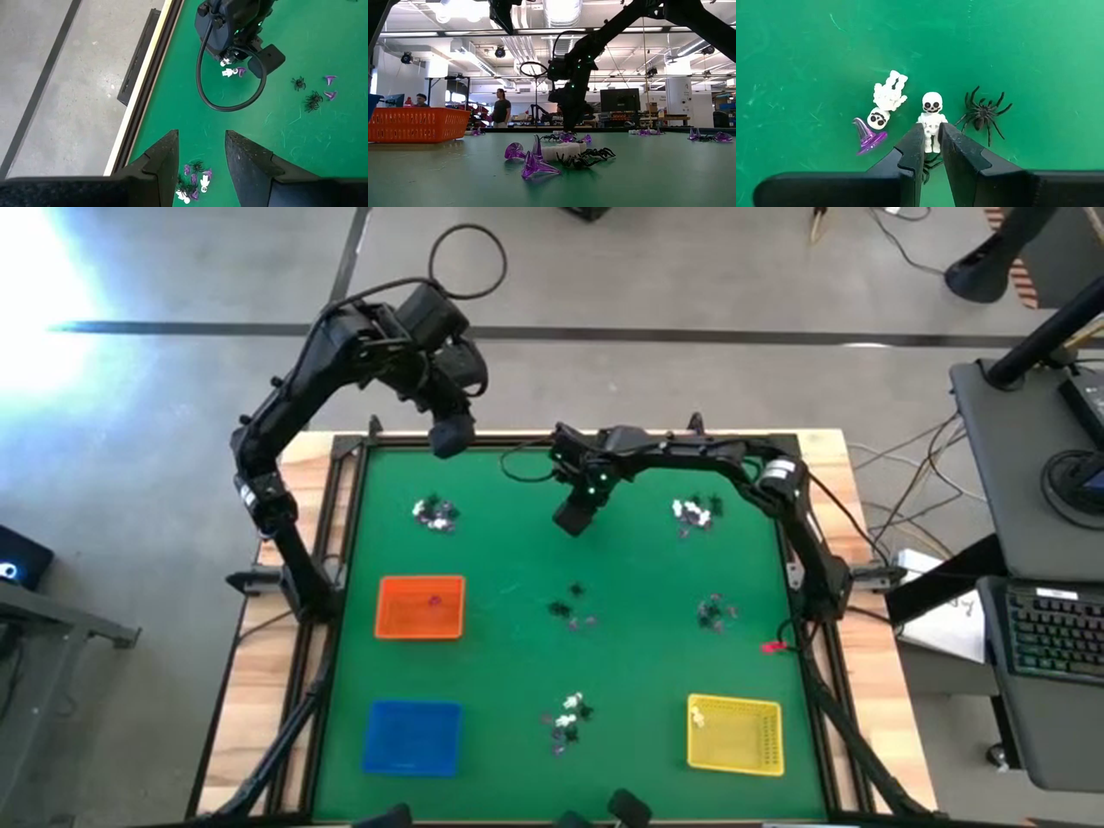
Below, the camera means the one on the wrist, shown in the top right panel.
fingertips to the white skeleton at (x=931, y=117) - 11 millimetres
